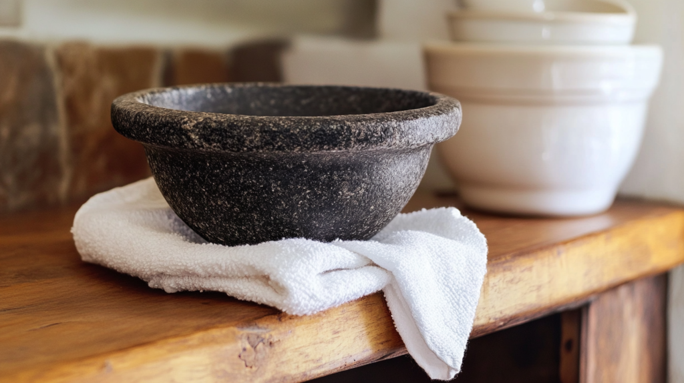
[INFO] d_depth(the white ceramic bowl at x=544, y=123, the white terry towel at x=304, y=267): 0.246 m.
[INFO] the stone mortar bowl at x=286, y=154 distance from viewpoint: 0.571 m.
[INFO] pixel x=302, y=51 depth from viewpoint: 1.113 m.
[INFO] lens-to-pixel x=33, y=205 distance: 0.918 m.
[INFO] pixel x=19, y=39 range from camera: 0.891 m.
